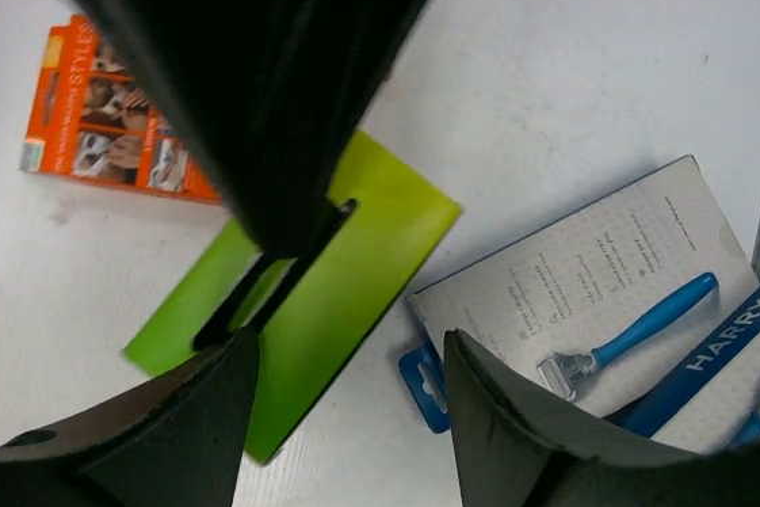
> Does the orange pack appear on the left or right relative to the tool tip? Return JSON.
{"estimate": "left"}
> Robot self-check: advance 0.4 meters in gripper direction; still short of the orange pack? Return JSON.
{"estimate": false}
